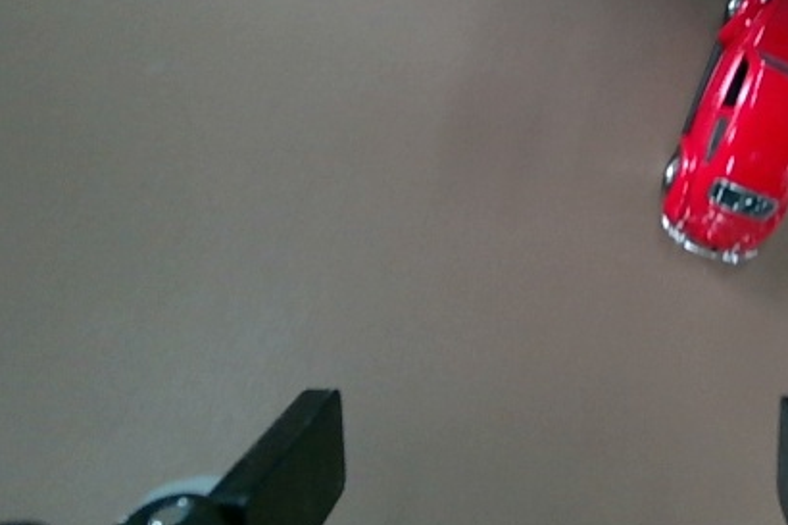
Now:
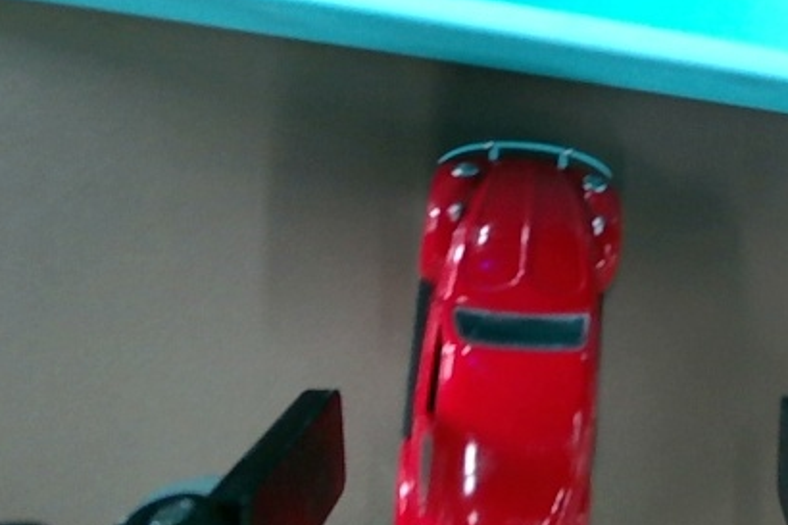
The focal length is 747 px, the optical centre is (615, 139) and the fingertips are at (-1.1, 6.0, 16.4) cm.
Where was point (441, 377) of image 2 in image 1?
[736, 83]
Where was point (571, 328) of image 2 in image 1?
out of view
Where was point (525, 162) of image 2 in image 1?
out of view
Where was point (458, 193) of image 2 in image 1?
out of view
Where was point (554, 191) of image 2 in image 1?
out of view
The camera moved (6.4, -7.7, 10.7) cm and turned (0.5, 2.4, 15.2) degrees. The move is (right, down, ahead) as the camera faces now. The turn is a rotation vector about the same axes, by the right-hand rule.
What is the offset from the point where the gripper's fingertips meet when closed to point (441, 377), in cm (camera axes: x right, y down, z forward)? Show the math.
Match in image 1: (736, 83)
Lens distortion: small
Corrected for the turn = (736, 83) rotated by (-0.5, -2.4, -15.2) degrees = (686, 64)
Parallax in y = 64 - 377 = -313 px
Pixels from centre = 64 - 139 = -75 px
Depth = (focal length * move down - pixels from centre * move ahead) / parallax = (747 * (-7.7) - (-75) * 10.7) / (-313) = (-5751.9 - (-802.5)) / (-313) = -4949.4 / (-313) = 15.8 cm
Right of the camera = (x - centre x) * depth / focal length = (441 - 615) * 15.8 / 747 = -3.7 cm
Down from the camera = (y - centre y) * depth / focal length = (377 - 139) * 15.8 / 747 = 5.0 cm
From the fingertips = (right, down, depth) - fingertips = (-3.7, 5.0, 15.8) - (-1.1, 6.0, 16.4) = (-2.6, -1.0, -0.6) cm
Between the fingers? maybe
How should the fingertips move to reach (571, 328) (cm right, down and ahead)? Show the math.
Match in image 1: out of view, so can't triangulate
Estimated depth ~ 16.5 cm
Right of the camera = (x - centre x) * depth / focal length = (571 - 615) * 16.5 / 747 = -1.0 cm
Down from the camera = (y - centre y) * depth / focal length = (328 - 139) * 16.5 / 747 = 4.2 cm
From the fingertips = (right, down, depth) - fingertips = (-1.0, 4.2, 16.5) - (-1.1, 6.0, 16.4) = (0.1, -1.8, 0.1) cm
Between the fingers? maybe
